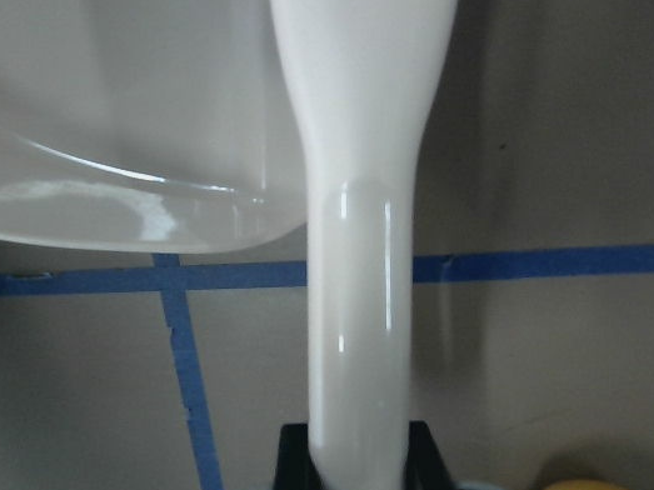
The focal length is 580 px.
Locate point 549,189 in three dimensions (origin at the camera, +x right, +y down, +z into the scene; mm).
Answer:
(68, -17, 181)

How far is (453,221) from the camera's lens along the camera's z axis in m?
0.188

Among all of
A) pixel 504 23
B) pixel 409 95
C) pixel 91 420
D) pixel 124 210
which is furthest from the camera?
pixel 91 420

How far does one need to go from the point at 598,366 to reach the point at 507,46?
112 millimetres

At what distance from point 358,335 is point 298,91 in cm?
5.5

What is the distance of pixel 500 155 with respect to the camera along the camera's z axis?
0.179 metres

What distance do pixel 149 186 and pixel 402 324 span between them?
0.103 m

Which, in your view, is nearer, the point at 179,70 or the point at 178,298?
the point at 179,70

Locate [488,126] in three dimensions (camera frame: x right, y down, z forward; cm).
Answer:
(4.8, -3.5, 17.6)

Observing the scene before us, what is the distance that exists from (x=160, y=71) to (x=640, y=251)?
160 millimetres

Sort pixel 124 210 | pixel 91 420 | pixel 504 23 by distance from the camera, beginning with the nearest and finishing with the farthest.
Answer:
pixel 504 23 → pixel 124 210 → pixel 91 420

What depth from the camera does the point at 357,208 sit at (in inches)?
4.93

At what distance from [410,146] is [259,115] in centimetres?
6.7

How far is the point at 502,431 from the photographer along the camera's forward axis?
215 millimetres

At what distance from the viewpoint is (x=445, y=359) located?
0.206 meters

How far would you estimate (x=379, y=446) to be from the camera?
13.1 cm

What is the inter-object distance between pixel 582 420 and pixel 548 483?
30 millimetres

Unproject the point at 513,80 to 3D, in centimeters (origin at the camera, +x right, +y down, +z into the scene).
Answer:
(5.4, -4.8, 17.1)

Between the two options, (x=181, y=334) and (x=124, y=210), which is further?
(x=181, y=334)

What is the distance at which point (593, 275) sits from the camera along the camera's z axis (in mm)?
189

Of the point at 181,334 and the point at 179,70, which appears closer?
the point at 179,70

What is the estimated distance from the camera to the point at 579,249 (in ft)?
0.612

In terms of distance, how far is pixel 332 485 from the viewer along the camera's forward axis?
0.131 m
